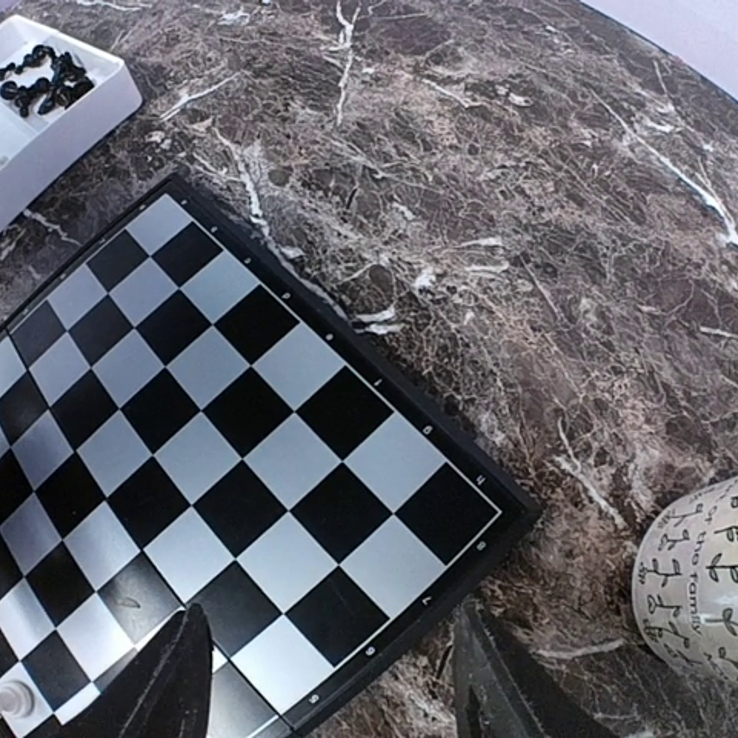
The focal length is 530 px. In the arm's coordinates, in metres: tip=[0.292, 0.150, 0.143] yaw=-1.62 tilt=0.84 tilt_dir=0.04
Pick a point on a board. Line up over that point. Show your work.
Board: pixel (176, 434)
Going straight down, the gripper lands at: (360, 604)
Gap right in the image ≈ -0.085 m
Gap up in the image ≈ 0.075 m
Image right, in the arm's axes = (cos(yaw), sin(yaw)) = (cos(-1.62), sin(-1.62)) = (-0.049, -0.999)
Image up, in the arm's axes = (-sin(yaw), cos(yaw)) = (0.999, -0.049)
Move = gap right × image right + gap up × image up = -0.085 × (-0.049, -0.999) + 0.075 × (0.999, -0.049) = (0.079, 0.081) m
New position = tip + move = (0.292, 0.150) + (0.079, 0.081) = (0.371, 0.231) m
Distance to move = √(0.079² + 0.081²) = 0.113 m
Lined up to begin with (within 0.02 m)? 0.113 ≥ 0.02, so no
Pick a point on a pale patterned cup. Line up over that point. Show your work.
Pale patterned cup: pixel (715, 585)
Going straight down, the gripper lands at: (360, 604)
Gap right in the image ≈ 0.121 m
Gap up in the image ≈ -0.003 m
Image right, in the arm's axes = (cos(yaw), sin(yaw)) = (cos(-1.62), sin(-1.62)) = (-0.049, -0.999)
Image up, in the arm's axes = (-sin(yaw), cos(yaw)) = (0.999, -0.049)
Move = gap right × image right + gap up × image up = 0.121 × (-0.049, -0.999) + (-0.003) × (0.999, -0.049) = (-0.009, -0.121) m
New position = tip + move = (0.292, 0.150) + (-0.009, -0.121) = (0.283, 0.029) m
Distance to move = √((-0.009)² + (-0.121)²) = 0.121 m
Lined up to begin with (within 0.02 m)? 0.121 ≥ 0.02, so no
